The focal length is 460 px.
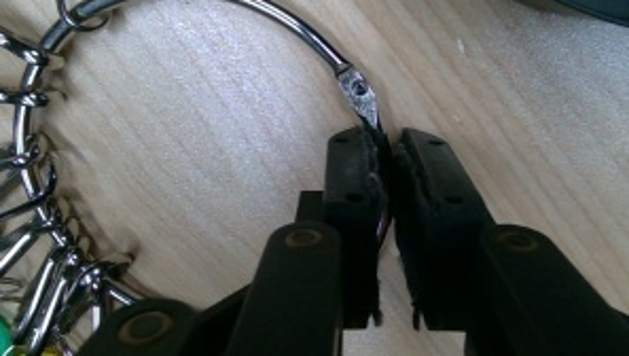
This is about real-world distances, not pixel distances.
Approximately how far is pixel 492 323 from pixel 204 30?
80 mm

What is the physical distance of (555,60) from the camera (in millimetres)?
94

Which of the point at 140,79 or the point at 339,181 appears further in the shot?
the point at 140,79

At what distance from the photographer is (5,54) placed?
0.107m

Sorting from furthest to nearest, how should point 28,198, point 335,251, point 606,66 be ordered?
point 28,198, point 606,66, point 335,251

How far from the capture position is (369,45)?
0.097m

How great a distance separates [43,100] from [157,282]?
2.12 inches

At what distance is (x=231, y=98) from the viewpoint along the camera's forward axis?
105 mm

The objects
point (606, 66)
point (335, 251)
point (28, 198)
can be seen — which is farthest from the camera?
point (28, 198)

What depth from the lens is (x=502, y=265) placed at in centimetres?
6.2

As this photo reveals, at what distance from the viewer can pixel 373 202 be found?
7.4 centimetres

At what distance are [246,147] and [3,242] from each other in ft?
0.217

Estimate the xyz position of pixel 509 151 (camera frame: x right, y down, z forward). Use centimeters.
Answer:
(4.5, -0.6, 10.3)

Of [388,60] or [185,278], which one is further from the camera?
[185,278]

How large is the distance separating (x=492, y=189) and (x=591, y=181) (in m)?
0.023

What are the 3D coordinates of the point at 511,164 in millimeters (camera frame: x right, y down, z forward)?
(46, -3, 104)

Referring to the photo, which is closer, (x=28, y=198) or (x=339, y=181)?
(x=339, y=181)

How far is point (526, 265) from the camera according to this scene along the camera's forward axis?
6.2 centimetres

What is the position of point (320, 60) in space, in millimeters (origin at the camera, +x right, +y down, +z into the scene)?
(2, -26, 100)

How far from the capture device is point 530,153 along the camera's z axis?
4.04 inches

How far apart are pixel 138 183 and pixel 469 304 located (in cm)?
8.3

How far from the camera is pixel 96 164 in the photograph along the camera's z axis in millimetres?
116

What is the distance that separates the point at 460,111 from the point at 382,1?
1.17 inches
